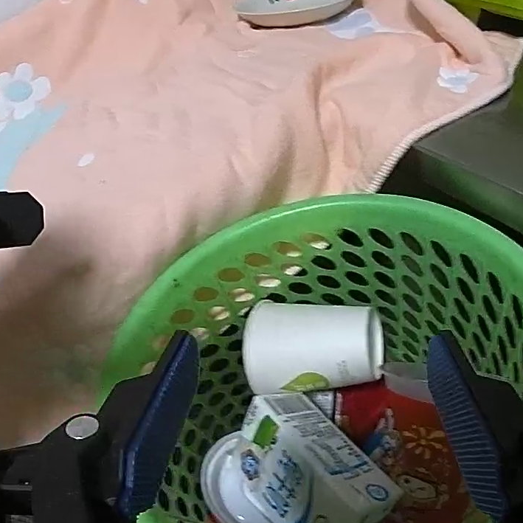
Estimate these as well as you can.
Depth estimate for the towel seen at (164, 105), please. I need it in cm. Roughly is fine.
43
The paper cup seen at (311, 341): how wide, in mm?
58
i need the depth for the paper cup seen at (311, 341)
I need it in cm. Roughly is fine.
29
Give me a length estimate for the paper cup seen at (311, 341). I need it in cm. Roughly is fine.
10
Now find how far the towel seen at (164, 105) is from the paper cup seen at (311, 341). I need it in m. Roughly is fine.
0.28
